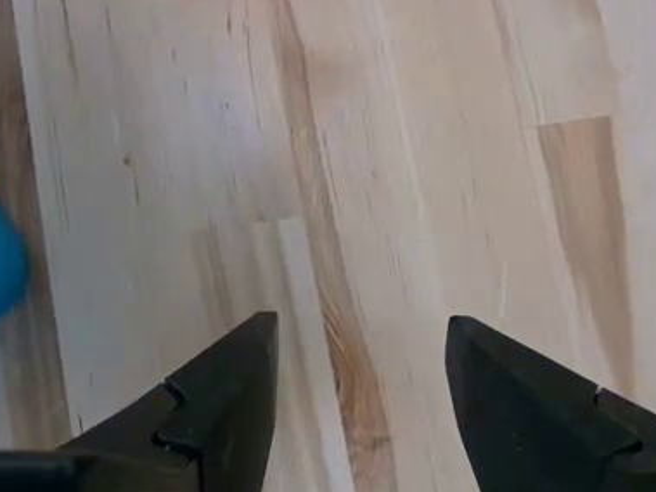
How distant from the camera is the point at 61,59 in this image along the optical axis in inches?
7.69

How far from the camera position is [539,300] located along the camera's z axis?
208 millimetres

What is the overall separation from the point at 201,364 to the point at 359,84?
15.2 centimetres

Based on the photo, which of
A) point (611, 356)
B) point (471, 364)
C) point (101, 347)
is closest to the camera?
point (471, 364)

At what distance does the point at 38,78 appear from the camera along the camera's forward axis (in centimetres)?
19.3

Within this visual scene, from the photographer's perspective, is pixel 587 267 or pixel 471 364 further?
pixel 587 267

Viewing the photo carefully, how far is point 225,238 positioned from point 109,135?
0.054 metres

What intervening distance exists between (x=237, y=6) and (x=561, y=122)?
0.131m

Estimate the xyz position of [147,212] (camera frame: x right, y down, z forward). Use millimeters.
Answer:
(-62, -12, 193)

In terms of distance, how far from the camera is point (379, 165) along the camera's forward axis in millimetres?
206

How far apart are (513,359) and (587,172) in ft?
0.513

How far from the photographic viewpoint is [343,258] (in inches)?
7.88

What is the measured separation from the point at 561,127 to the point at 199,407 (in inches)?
7.67

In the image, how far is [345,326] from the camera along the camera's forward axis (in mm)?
198

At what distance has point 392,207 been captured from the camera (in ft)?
0.672

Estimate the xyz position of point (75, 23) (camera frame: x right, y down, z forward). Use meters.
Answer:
(-0.090, -0.079, 0.197)

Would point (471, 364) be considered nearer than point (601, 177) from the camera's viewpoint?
Yes

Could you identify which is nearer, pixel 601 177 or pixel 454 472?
pixel 454 472

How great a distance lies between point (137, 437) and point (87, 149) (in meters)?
0.156

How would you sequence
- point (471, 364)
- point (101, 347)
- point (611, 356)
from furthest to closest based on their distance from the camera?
point (611, 356)
point (101, 347)
point (471, 364)

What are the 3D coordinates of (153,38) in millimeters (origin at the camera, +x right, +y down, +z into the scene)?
(-63, -74, 200)

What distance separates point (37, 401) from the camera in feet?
0.595

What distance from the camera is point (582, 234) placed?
0.213 meters
